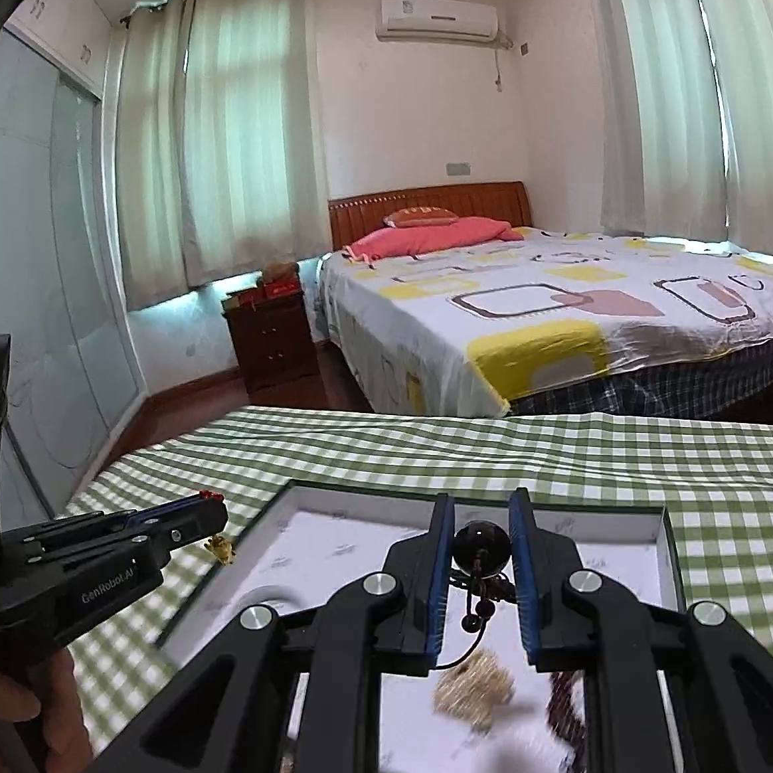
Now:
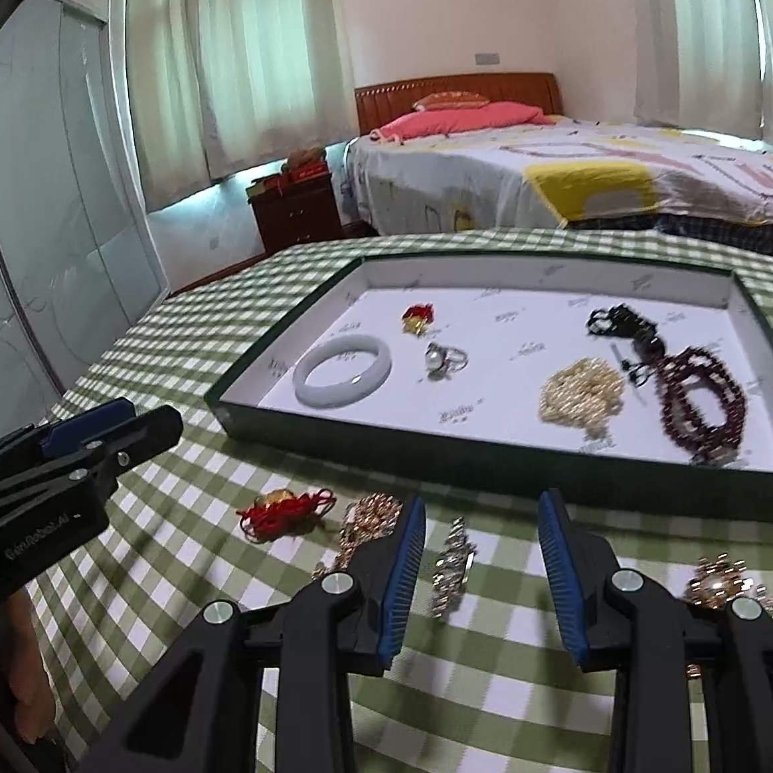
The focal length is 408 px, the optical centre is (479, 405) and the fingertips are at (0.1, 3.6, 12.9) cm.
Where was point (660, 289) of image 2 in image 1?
[584, 530]
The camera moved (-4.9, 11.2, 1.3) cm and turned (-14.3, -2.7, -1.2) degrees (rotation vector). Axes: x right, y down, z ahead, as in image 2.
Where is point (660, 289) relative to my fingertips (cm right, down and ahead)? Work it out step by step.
In image 1: (584, 530)
Lens distortion: too large to triangulate
Depth: about 28.3 cm
Right of the camera: about 14.0 cm
Down from the camera: about -9.0 cm
Offset = (right, down, depth) - fingertips = (14.0, -9.0, 28.3) - (0.1, 3.6, 12.9) = (13.9, -12.6, 15.4) cm
Would closing now pinch that exact spot? no
